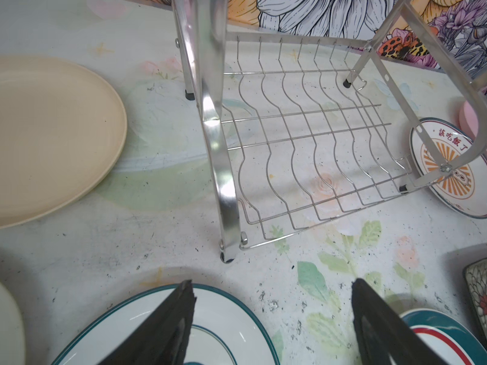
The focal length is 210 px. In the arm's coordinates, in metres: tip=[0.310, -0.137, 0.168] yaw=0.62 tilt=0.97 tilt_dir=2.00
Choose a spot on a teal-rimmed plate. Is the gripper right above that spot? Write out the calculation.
Teal-rimmed plate: at (444, 335)
Where the gripper would land: (235, 292)
Error right in the picture ≈ 0.263 m
Error up in the picture ≈ -0.049 m
Picture right, in the arm's axes = (cos(yaw), sin(yaw)) = (cos(0.62), sin(0.62)) = (0.814, 0.581)
Picture up, in the arm's axes = (-sin(yaw), cos(yaw)) = (-0.581, 0.814)
Move = error right · picture right + error up · picture up = 0.263 · (0.814, 0.581) + (-0.049) · (-0.581, 0.814) = (0.243, 0.113) m
Target = tip + move = (0.310, -0.137) + (0.243, 0.113) = (0.553, -0.024) m
Length of the move = √(0.243² + 0.113²) = 0.268 m
Lined up (within 0.02 m)? 0.268 ≥ 0.02, so no
